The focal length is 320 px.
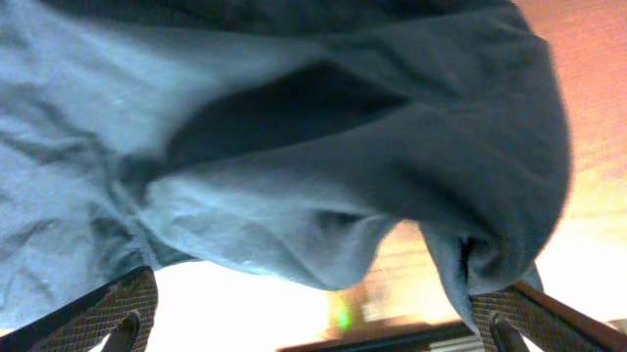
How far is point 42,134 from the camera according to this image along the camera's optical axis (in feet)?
0.708

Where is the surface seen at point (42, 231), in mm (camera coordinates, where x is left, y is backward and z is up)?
(224, -264, -48)

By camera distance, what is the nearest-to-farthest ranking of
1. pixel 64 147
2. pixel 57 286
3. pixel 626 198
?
pixel 64 147
pixel 57 286
pixel 626 198

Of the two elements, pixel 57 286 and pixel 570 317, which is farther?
pixel 57 286

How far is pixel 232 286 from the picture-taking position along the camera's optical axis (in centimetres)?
32.9

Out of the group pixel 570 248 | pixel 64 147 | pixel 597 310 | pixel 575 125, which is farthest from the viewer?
pixel 597 310

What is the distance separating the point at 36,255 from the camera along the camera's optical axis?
27.7 centimetres

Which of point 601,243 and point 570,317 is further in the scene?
point 601,243

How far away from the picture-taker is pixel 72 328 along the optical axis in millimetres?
64

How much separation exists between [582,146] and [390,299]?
24.5 cm

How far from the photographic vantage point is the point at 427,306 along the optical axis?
38.6 cm

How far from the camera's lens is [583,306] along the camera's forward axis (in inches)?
16.75

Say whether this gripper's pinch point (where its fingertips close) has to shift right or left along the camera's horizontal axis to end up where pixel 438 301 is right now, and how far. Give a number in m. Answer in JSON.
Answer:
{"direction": "right", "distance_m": 0.155}

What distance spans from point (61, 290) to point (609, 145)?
1.726ft

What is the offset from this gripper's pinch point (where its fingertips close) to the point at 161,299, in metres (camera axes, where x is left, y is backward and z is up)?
(0.156, -0.234, -0.096)

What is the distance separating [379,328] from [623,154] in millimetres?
312

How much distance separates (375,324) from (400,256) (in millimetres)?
120

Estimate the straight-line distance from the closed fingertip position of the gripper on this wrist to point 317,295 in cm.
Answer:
27.7

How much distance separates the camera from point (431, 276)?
1.163 ft

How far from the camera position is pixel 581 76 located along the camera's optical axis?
24.4 centimetres

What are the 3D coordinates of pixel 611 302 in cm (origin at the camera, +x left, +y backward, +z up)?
(-40.6, -42.6, -17.3)

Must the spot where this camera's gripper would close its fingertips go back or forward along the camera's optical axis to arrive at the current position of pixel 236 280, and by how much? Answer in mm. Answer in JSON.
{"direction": "forward", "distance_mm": 230}

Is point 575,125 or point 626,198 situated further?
point 626,198

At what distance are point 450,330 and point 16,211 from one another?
0.480 meters

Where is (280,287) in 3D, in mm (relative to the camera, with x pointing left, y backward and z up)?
(32, -339, -121)

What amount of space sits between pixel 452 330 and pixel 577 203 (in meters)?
0.216

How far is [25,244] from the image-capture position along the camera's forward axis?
0.270m
